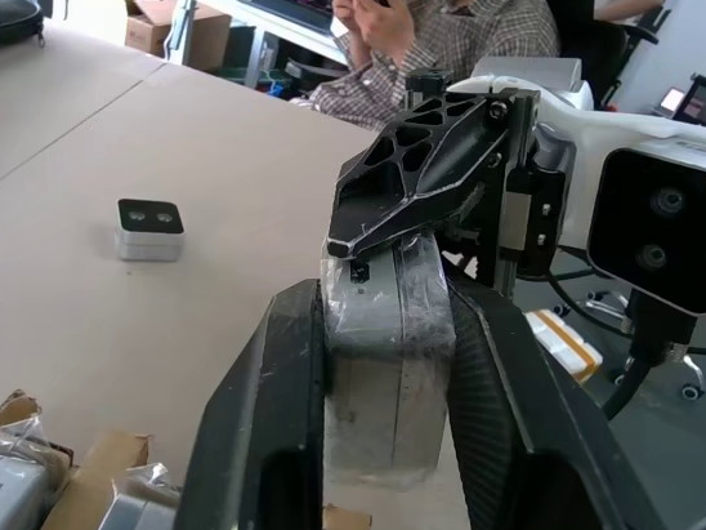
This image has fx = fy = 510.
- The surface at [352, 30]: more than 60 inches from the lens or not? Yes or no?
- no
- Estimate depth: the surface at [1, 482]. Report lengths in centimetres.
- roughly 14.5 centimetres
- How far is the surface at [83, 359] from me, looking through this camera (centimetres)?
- roughly 23.7 centimetres
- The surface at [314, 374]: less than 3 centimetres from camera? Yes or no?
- no
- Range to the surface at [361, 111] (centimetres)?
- roughly 100.2 centimetres
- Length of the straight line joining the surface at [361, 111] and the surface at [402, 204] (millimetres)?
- roughly 952 millimetres
